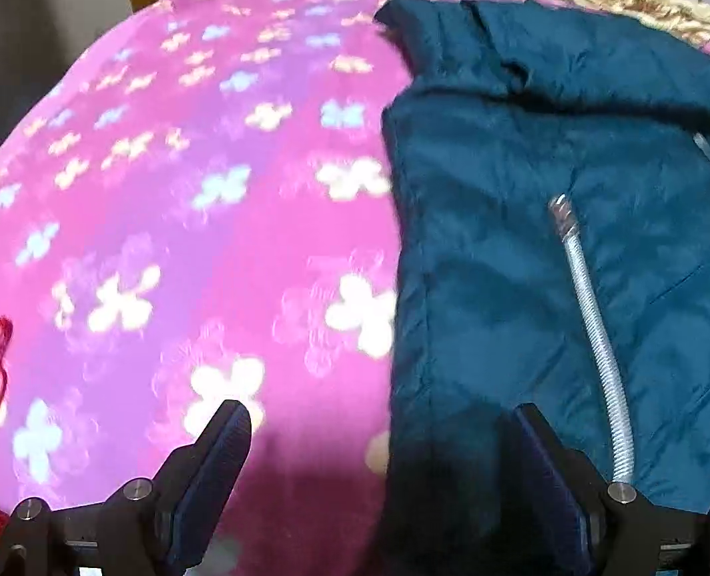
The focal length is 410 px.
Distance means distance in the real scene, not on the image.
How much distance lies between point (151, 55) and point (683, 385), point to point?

24.7 inches

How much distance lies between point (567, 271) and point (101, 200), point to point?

11.9 inches

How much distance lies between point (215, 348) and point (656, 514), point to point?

6.7 inches

